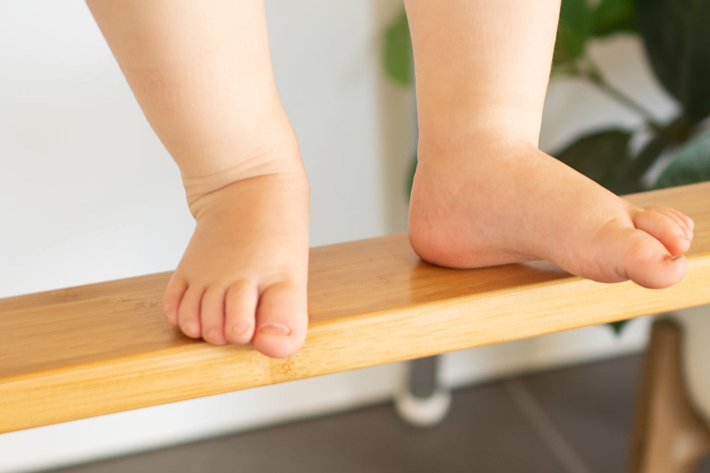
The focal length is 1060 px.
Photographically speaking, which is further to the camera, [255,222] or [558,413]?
[558,413]

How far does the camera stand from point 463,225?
53 cm

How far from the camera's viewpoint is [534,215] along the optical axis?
1.70 ft

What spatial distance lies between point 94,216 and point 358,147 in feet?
0.94

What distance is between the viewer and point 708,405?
101cm

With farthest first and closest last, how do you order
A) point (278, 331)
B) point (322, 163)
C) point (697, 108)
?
1. point (322, 163)
2. point (697, 108)
3. point (278, 331)

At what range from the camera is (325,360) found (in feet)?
1.58

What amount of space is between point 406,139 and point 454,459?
36 centimetres

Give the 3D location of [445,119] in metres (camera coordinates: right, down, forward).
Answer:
(0.05, -0.06, 0.57)

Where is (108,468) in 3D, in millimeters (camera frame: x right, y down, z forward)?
(-270, 255, 1172)

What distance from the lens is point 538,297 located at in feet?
1.65

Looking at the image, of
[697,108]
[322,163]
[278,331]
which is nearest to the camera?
[278,331]

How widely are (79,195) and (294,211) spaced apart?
1.85ft

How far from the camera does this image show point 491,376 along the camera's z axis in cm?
132

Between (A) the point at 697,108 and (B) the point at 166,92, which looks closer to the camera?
(B) the point at 166,92

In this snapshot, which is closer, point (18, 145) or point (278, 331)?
point (278, 331)

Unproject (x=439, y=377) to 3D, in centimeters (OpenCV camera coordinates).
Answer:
(10, 16, 122)

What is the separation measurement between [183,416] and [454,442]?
31 cm

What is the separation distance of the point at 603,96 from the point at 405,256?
2.39ft

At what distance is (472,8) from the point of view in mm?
562

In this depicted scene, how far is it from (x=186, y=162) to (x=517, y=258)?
182mm

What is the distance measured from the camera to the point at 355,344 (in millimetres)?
480

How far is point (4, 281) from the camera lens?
1071 millimetres
